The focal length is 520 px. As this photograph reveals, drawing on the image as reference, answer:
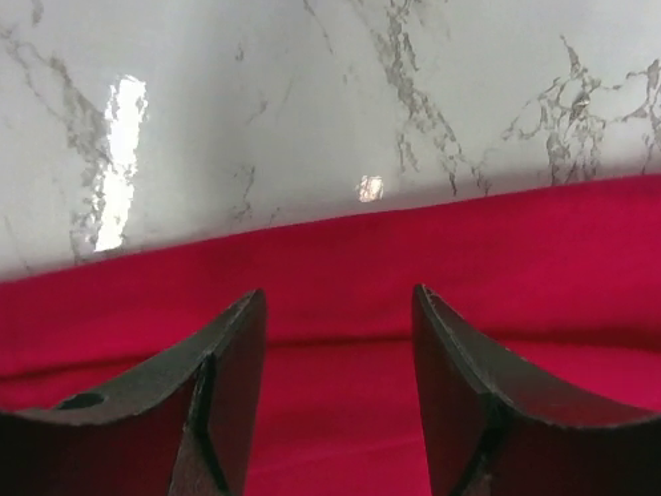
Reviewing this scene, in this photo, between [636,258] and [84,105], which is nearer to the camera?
[84,105]

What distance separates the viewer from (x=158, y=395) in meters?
0.076

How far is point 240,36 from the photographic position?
0.146 meters

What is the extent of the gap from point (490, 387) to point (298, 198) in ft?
0.335

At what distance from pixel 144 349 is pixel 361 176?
8.7 cm

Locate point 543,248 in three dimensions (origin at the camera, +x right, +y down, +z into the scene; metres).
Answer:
(0.076, 0.000, 0.185)

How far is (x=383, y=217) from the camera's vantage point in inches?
6.78

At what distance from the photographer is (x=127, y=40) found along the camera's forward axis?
14.1cm

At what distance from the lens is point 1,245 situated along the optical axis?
0.511 feet

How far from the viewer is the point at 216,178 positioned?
160 millimetres

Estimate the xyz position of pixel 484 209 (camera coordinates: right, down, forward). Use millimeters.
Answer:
(53, -13, 177)

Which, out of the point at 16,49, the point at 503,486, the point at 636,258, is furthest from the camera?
the point at 636,258

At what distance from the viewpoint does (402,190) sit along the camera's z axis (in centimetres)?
17.2

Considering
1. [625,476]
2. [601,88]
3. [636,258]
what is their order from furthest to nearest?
1. [636,258]
2. [601,88]
3. [625,476]

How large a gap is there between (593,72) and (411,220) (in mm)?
78

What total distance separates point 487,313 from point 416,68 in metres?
0.089

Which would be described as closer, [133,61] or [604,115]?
[133,61]

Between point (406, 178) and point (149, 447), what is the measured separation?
0.416ft

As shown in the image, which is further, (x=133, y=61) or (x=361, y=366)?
(x=361, y=366)

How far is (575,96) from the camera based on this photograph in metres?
0.170

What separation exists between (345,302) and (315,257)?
19 millimetres

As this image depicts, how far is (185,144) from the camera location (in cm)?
15.4

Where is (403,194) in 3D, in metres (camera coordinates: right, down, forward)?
(0.024, -0.018, 0.172)
